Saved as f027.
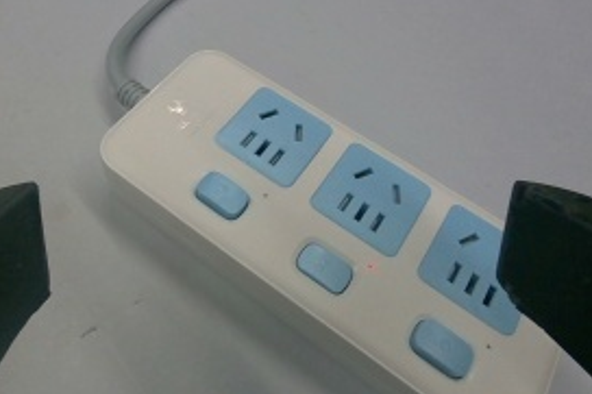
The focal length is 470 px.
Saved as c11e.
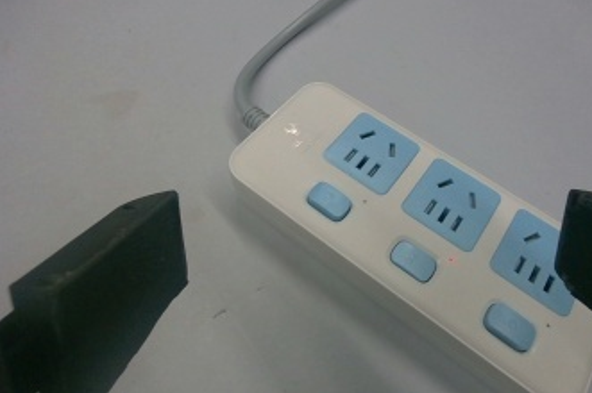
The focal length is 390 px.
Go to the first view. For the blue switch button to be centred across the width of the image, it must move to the left.
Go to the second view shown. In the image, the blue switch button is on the right.
